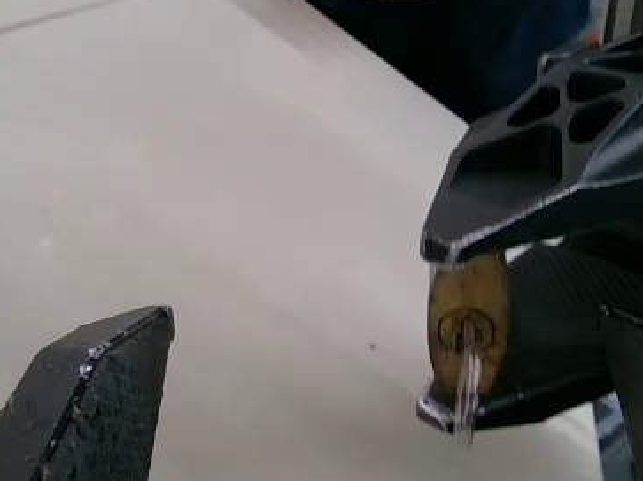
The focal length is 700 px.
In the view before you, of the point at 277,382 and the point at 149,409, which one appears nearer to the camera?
the point at 149,409

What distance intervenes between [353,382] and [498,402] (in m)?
0.146

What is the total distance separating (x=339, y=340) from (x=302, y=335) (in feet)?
0.062

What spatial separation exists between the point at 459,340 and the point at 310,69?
433 millimetres

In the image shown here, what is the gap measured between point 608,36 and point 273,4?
0.475 metres

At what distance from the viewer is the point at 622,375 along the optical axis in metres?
0.090

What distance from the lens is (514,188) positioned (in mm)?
92

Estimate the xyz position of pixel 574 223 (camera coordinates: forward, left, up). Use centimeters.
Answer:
(8.9, -3.2, 0.2)

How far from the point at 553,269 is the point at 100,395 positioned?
10.8 centimetres

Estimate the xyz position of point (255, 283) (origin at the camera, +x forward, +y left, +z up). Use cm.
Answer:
(28.5, 2.7, -1.8)

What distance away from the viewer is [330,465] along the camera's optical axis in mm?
231

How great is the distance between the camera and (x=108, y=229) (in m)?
0.258

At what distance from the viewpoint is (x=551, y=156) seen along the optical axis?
3.76 inches

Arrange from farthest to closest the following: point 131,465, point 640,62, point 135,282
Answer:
point 135,282
point 640,62
point 131,465

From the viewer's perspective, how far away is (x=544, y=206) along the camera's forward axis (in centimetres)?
8.7

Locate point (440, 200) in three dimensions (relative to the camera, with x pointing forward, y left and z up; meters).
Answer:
(0.096, -0.016, 0.005)

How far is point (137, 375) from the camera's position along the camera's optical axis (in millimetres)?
85

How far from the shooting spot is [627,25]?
0.135 m

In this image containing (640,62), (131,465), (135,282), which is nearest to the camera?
(131,465)

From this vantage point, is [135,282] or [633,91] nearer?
[633,91]

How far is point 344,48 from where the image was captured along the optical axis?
1.990ft
